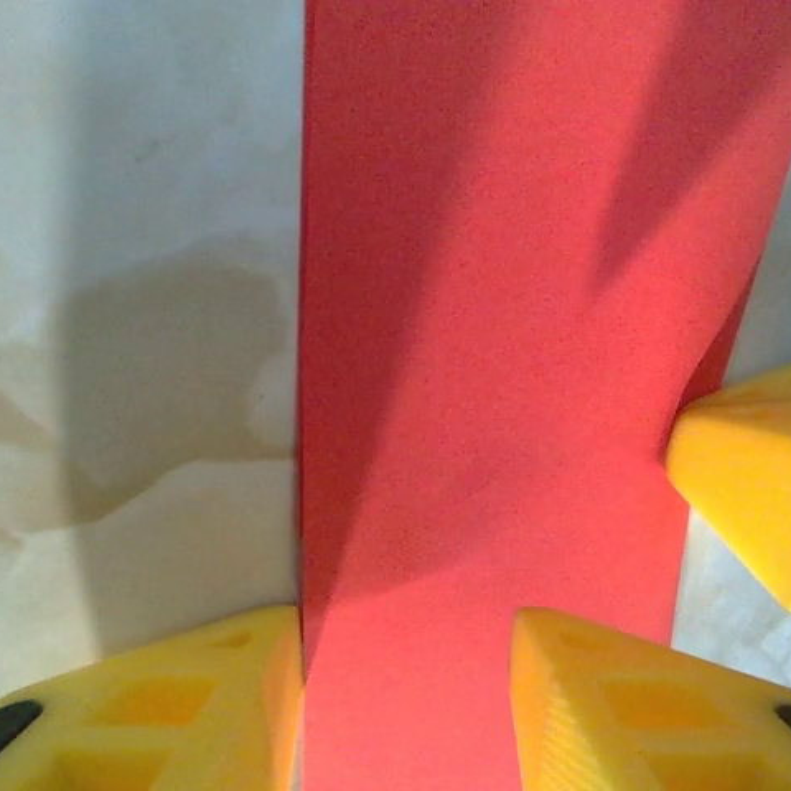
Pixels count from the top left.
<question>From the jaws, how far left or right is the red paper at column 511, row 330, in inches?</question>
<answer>Maybe 0.6 in right.</answer>
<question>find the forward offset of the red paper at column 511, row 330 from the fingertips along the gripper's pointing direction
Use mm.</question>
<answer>About 23 mm.</answer>
